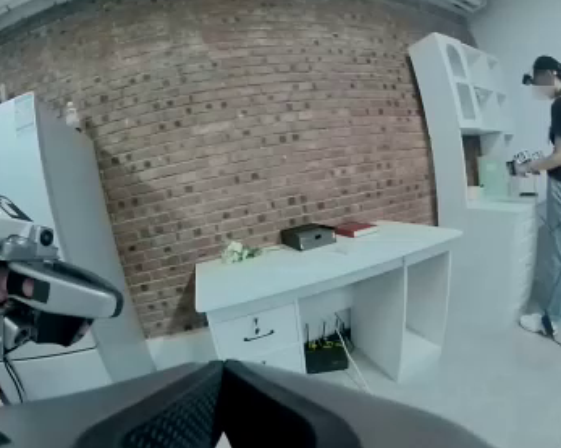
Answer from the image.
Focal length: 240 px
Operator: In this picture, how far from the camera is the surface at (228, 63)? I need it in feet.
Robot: 4 feet
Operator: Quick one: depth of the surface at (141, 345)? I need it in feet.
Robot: 3 feet
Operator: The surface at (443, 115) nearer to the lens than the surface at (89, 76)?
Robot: no
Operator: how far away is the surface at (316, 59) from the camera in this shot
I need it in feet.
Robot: 5 feet
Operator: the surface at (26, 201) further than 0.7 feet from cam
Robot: yes
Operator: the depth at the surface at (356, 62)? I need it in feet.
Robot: 5 feet
